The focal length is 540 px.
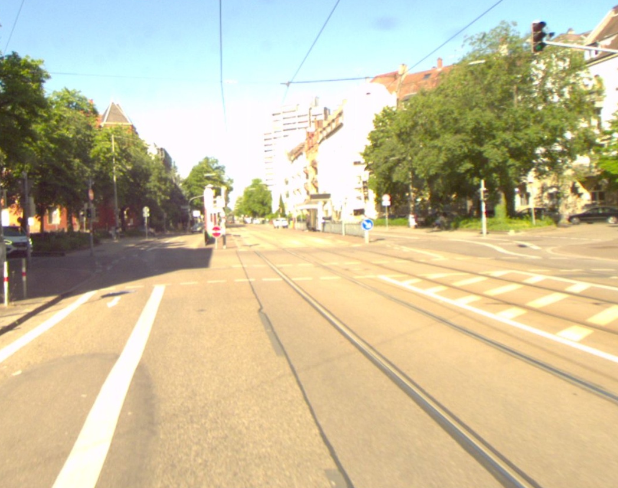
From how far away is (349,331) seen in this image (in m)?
8.58

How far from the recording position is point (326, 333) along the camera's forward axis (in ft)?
27.2

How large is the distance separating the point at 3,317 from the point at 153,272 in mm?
8673

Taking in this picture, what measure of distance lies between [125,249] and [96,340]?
1114 inches

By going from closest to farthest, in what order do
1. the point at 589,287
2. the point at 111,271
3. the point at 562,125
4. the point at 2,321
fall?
the point at 2,321, the point at 589,287, the point at 111,271, the point at 562,125

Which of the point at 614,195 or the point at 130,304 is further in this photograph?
the point at 614,195

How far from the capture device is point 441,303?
11442 mm

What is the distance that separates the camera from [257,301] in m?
11.7

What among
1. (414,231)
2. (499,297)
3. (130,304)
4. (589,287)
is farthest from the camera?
(414,231)

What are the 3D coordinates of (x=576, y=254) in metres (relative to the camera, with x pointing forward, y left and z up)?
(24.48, -9.79, -0.33)

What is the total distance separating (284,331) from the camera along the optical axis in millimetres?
8483

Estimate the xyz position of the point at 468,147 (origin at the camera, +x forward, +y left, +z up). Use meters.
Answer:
(37.28, -9.21, 6.06)

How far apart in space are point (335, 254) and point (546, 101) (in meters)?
20.3

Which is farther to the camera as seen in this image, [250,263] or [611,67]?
[611,67]

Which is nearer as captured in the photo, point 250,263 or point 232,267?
point 232,267

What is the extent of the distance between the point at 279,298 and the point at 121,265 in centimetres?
1167

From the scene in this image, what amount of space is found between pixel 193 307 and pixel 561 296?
23.6 feet

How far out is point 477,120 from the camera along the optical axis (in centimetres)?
3463

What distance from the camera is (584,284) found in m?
14.3

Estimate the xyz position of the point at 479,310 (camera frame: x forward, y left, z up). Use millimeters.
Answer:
(10610, -2765, -1150)

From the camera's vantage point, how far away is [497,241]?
34.5 meters

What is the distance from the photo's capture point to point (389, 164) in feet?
181

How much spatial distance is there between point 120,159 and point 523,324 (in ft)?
168
